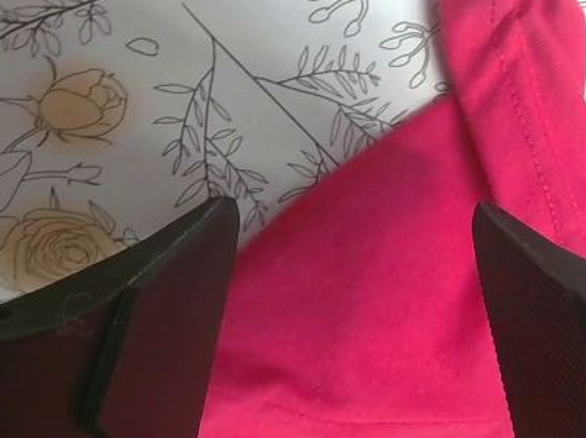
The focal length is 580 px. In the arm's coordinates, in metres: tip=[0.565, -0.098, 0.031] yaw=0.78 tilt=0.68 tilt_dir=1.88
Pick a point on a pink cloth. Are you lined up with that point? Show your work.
Pink cloth: pixel (355, 380)
Going straight down, the gripper lands at: (338, 199)
Gap right in the image: about 0.005 m
Gap up in the image: about -0.059 m
Image right, in the arm's axes = (cos(yaw), sin(yaw)) = (cos(0.78), sin(0.78)) = (0.711, 0.703)
Image up, in the arm's axes = (-sin(yaw), cos(yaw)) = (-0.703, 0.711)
Move = gap right * image right + gap up * image up = 0.005 * (0.711, 0.703) + (-0.059) * (-0.703, 0.711) = (0.045, -0.038) m
New position = tip + move = (0.565, -0.098) + (0.045, -0.038) = (0.610, -0.136) m
Length of the move = sqrt(0.045^2 + (-0.038)^2) = 0.059 m
Lined up (within 0.02 m)? 0.059 >= 0.02, so no
